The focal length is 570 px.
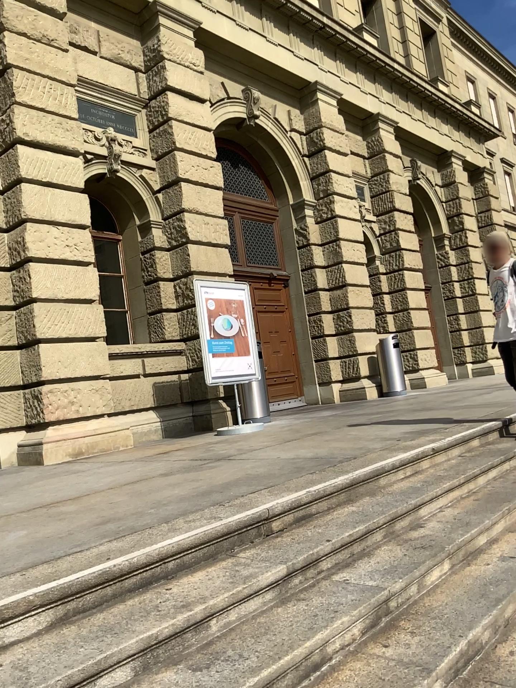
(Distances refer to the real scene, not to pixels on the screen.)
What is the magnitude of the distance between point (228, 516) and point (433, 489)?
4.70ft

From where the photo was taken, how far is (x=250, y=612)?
216 centimetres

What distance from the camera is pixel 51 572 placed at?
2.04 metres

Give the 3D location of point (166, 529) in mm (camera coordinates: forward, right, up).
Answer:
(2504, -394, -843)

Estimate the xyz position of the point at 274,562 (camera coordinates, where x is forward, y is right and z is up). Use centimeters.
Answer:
(243, 7, -95)

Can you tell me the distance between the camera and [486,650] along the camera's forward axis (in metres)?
2.15

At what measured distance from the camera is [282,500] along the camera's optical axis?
3102 millimetres

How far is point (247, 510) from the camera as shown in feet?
9.29

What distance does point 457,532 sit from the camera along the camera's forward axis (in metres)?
2.94

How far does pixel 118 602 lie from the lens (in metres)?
2.08

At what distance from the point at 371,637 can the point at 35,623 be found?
1.21m

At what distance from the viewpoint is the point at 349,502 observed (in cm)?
321

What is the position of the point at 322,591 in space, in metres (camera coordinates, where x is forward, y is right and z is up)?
(2.34, 0.27, -1.04)

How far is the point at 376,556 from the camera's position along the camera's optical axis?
2.67 meters
